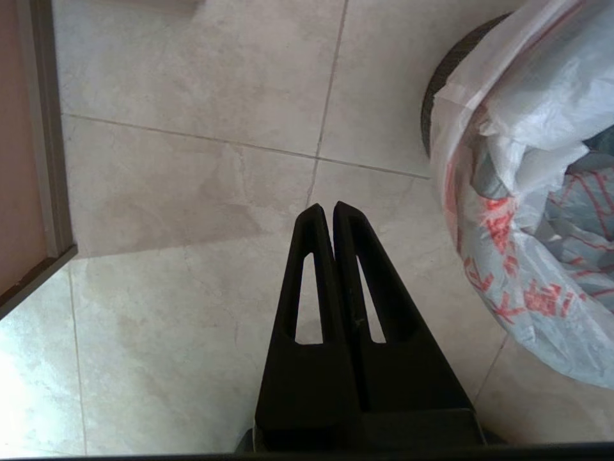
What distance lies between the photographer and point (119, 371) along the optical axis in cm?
63.9

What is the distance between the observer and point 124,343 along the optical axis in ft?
2.017

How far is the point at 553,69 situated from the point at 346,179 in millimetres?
325

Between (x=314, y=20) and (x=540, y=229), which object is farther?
(x=314, y=20)

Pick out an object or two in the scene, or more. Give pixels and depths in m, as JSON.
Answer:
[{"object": "pale floor tiles", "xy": [194, 192], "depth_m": 0.512}, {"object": "new bag", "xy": [558, 212], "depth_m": 0.340}]

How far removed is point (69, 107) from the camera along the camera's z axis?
1.556ft

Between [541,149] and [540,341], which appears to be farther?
[540,341]

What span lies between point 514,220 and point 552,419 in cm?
57.7

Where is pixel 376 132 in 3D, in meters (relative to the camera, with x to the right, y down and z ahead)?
(0.078, -0.111, 0.475)

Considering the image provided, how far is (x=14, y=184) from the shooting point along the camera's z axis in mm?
428

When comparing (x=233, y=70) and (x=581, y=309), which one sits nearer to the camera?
(x=581, y=309)

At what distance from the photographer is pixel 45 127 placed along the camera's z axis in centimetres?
44.8

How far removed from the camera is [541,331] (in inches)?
9.86

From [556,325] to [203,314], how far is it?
0.454 meters

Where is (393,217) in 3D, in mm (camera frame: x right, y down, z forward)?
(106, -16, 514)

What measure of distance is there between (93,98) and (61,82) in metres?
0.038

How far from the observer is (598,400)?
24.61 inches

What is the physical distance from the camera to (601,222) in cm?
33.6
